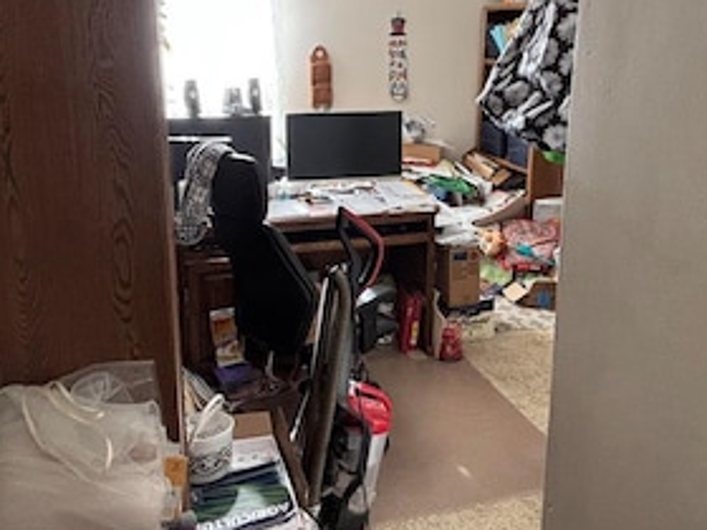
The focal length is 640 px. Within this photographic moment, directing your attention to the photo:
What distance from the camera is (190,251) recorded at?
2.63 meters

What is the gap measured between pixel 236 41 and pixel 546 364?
278 centimetres

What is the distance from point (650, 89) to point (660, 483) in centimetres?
53

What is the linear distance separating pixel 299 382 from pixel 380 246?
63cm

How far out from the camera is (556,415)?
3.75 feet

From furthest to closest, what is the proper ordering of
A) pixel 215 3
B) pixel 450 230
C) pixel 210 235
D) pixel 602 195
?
pixel 215 3
pixel 450 230
pixel 210 235
pixel 602 195

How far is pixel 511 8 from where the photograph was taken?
4397 mm

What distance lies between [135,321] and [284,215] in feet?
5.08

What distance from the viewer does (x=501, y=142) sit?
4528 millimetres

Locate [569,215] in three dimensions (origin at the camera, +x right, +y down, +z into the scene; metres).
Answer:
(0.34, -0.09, 1.02)

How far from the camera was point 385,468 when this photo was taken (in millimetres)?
2403

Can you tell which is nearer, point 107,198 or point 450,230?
point 107,198

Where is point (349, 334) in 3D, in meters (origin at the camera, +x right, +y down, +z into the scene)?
(-0.01, 0.18, 1.86)

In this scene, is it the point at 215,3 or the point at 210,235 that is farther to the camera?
the point at 215,3

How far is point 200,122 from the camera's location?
2789 mm

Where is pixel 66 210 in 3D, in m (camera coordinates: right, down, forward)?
(-0.54, -0.11, 1.17)

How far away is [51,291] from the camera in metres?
1.21

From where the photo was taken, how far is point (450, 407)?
2763mm

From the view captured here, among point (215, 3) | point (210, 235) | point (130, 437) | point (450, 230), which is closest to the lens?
point (130, 437)

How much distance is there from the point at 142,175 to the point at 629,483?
95 centimetres

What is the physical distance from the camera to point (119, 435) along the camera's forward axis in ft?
3.81

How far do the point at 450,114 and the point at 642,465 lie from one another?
3995 millimetres

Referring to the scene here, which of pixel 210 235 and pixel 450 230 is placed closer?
pixel 210 235
